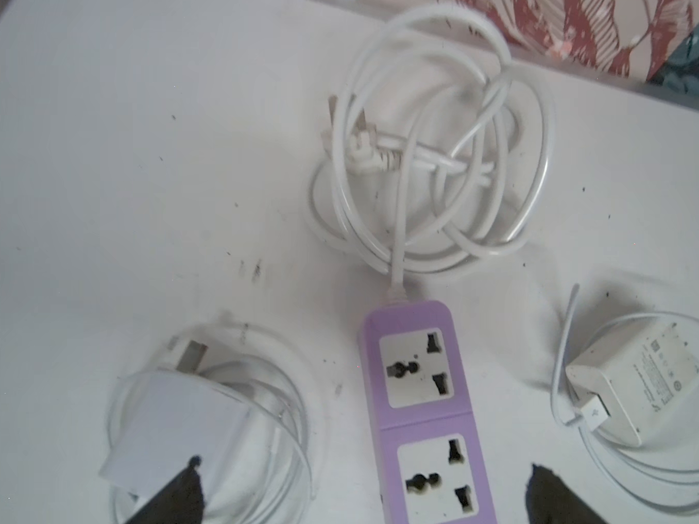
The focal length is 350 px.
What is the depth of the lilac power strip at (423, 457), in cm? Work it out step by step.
Actual size ≈ 5.1 cm
Edges: (378, 465), (479, 448)
Apparent size = √((479 - 378)² + (465 - 448)²) = 102 px
Distance = focal length · actual size / apparent size = 350 · 5.1 / 102 = 17.5 cm
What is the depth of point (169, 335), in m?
0.203
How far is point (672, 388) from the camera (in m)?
0.191
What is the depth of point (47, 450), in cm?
18.3
